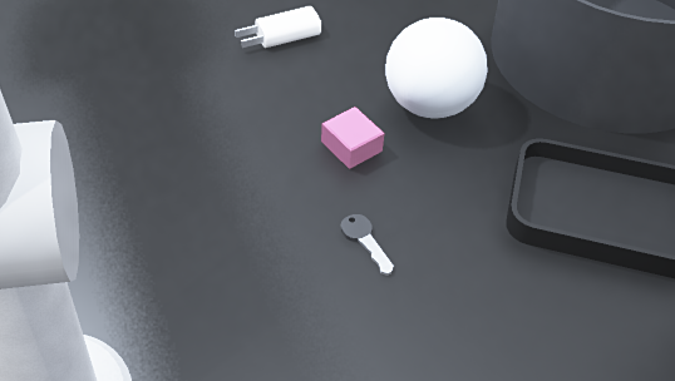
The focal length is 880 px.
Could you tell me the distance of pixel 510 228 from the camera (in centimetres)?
54.5

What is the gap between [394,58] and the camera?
577 millimetres

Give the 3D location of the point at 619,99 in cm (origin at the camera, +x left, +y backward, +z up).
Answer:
(-18.2, -58.7, 5.9)

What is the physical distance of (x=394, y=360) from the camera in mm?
485

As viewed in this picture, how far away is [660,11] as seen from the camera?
693mm

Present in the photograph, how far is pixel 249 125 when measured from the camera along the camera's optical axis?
597mm

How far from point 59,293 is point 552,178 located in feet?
1.119

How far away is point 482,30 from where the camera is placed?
675mm

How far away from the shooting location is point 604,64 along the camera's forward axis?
56.9 centimetres

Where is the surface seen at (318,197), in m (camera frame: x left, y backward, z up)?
(0.013, -0.558, -0.004)

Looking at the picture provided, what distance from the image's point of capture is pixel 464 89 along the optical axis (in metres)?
0.570
